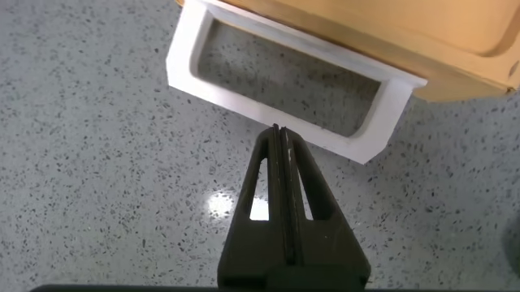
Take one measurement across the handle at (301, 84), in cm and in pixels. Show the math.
Real size ≈ 14.5 cm
Edges: (174, 35), (396, 122)
Size in pixels = √((396 - 174)² + (122 - 35)²) = 238 px
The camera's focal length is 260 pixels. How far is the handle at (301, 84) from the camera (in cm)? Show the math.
Distance = focal length · real size / size in pixels = 260 · 14.5 / 238 = 15.8 cm
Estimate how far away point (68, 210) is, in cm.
23.4
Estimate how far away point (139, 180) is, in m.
0.223
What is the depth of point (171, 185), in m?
0.220
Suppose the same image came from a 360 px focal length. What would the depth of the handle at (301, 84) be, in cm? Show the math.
Distance = focal length · real size / size in pixels = 360 · 14.5 / 238 = 21.9 cm
